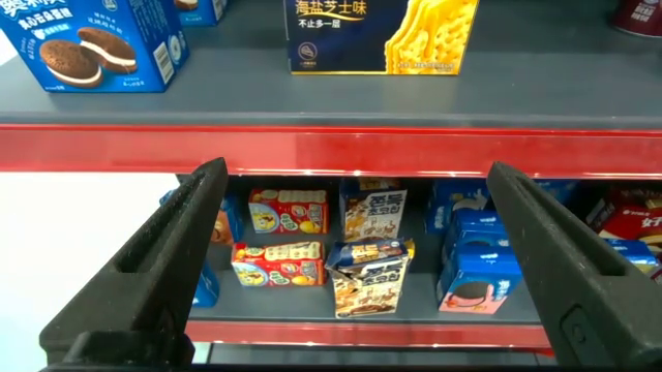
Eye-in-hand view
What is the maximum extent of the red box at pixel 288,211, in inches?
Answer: 5.6 inches
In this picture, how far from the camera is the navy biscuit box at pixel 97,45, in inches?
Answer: 10.5 inches
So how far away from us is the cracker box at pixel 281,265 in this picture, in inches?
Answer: 21.9 inches
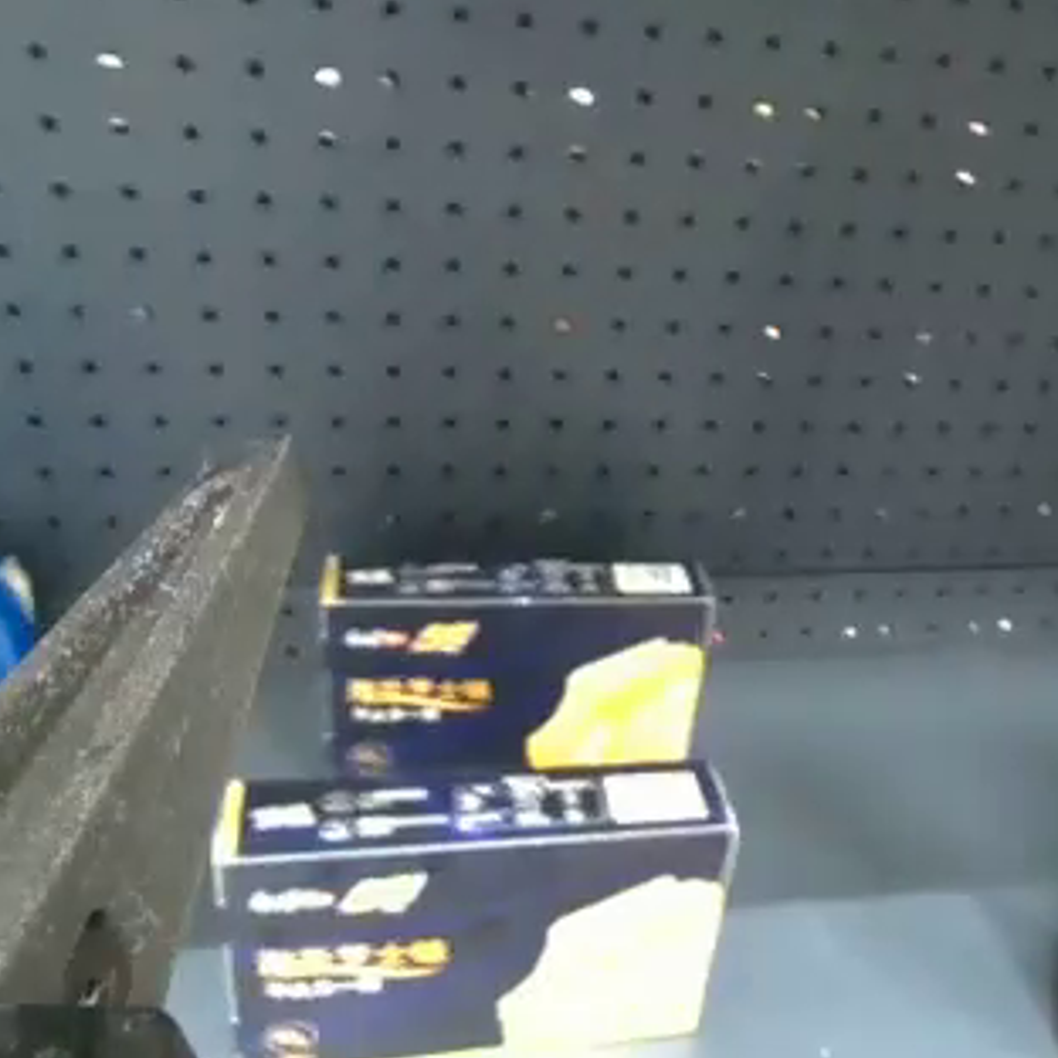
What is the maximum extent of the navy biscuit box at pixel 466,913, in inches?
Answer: 6.8 inches
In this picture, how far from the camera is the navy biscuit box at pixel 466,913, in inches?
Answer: 15.3 inches
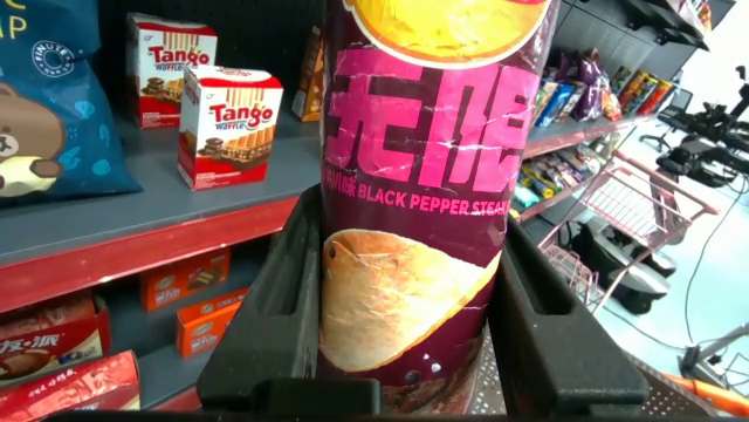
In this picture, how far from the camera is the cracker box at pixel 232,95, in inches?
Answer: 16.2 inches
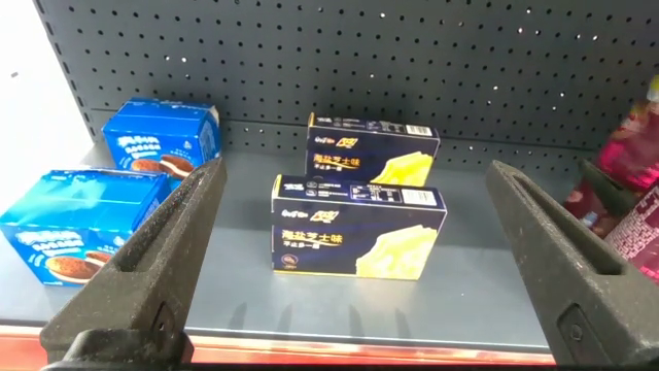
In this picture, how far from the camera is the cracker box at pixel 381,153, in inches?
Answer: 16.3 inches
